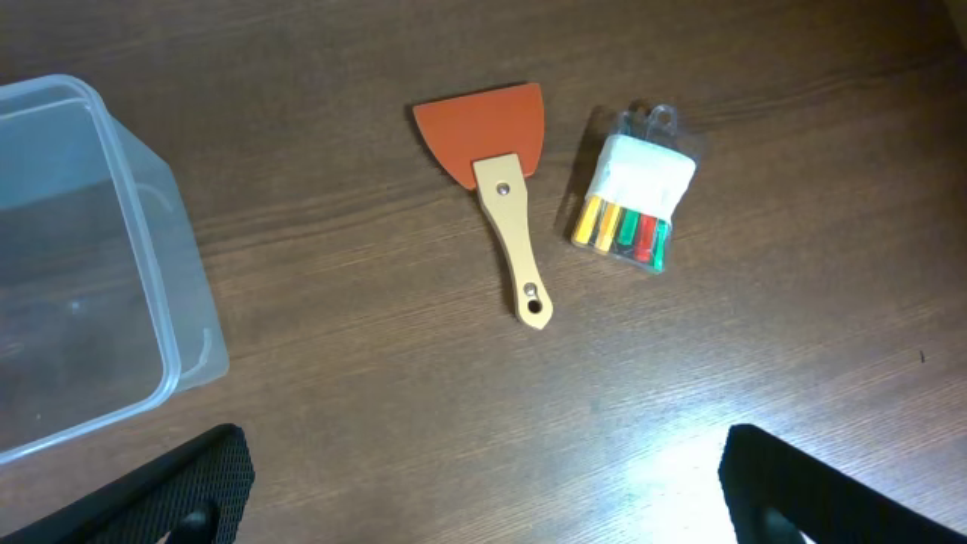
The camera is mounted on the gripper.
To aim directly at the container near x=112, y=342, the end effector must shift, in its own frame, down.
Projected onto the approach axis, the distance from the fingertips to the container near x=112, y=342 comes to 8.3 in.
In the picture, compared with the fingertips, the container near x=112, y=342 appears higher.
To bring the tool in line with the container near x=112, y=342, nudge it left.
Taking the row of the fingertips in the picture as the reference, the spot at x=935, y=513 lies below it.
